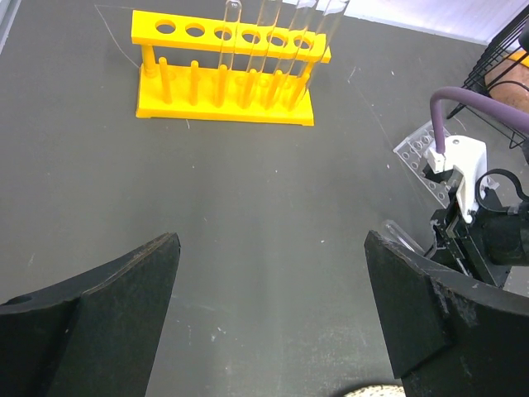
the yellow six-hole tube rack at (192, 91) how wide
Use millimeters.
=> Just about 115 millimeters.
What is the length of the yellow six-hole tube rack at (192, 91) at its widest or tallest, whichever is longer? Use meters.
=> I'd guess 0.200 meters.
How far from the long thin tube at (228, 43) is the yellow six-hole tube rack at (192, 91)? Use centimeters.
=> The distance is about 7.4 centimeters.
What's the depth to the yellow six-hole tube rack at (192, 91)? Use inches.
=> That's 15.7 inches.
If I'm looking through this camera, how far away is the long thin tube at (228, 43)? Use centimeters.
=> Looks like 36.3 centimeters.
